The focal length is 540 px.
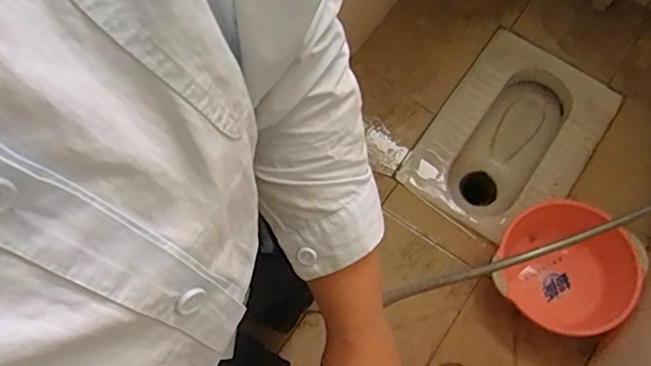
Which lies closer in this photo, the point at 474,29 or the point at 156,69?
the point at 156,69

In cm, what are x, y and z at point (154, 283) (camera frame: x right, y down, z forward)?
(-6.1, 3.6, 19.2)

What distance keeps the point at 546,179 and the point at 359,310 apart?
1.037m

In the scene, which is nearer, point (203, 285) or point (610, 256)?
point (203, 285)

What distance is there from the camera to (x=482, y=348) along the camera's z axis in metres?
1.151

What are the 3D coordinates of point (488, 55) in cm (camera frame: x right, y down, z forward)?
(39.8, -31.0, 130.8)

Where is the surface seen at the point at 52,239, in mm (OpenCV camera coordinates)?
(-81, 17, 163)

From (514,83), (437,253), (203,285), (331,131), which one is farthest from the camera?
(514,83)

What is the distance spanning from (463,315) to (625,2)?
0.881 meters

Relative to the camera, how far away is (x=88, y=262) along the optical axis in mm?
172

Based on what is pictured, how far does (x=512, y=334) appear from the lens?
1.145 metres

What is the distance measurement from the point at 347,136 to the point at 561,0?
1281mm

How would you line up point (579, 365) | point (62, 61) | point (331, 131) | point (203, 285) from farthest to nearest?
1. point (579, 365)
2. point (331, 131)
3. point (203, 285)
4. point (62, 61)

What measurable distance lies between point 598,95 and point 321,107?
3.929 feet

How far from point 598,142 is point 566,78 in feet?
0.577

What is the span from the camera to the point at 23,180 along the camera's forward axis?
14.7 cm

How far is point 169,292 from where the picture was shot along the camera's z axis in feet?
0.657

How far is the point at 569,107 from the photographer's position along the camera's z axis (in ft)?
4.358

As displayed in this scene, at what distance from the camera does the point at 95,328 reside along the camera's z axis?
17.8cm

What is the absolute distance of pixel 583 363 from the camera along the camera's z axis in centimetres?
107.4

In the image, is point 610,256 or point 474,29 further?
point 474,29

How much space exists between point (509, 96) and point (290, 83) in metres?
1.248

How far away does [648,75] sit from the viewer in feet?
4.357
